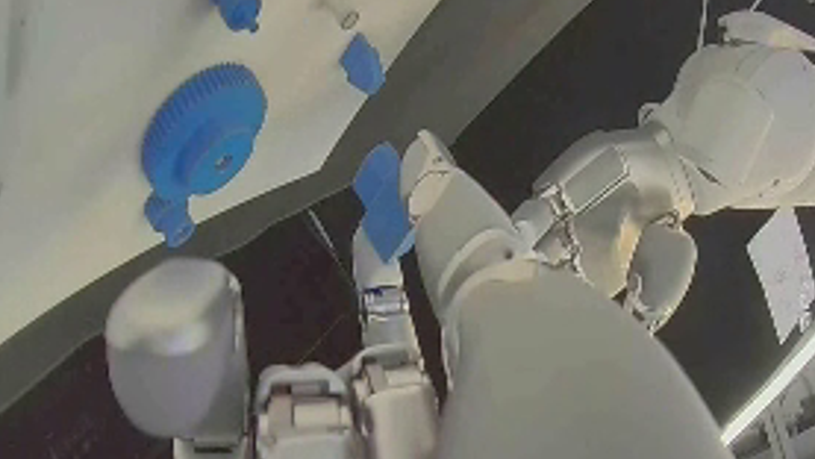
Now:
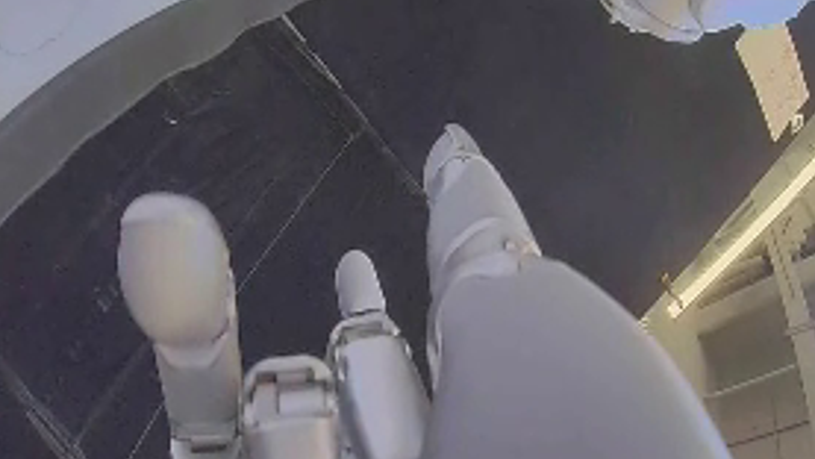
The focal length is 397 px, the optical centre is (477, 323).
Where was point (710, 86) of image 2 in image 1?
[720, 289]
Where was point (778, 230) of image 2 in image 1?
[775, 405]
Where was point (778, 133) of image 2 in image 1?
[784, 336]
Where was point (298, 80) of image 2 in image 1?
[290, 248]
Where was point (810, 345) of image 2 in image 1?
out of view
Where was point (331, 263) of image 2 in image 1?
hidden
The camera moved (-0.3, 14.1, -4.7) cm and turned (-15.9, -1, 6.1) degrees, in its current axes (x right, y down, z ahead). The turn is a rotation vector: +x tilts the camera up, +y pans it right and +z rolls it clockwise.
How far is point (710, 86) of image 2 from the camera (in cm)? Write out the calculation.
Match in image 1: (720, 289)
Lens distortion: too large to triangulate
Depth by eye ≈ 98.5 cm
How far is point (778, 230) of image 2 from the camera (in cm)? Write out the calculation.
Match in image 1: (775, 405)
Lens distortion: too large to triangulate
Depth by eye ≈ 240.8 cm
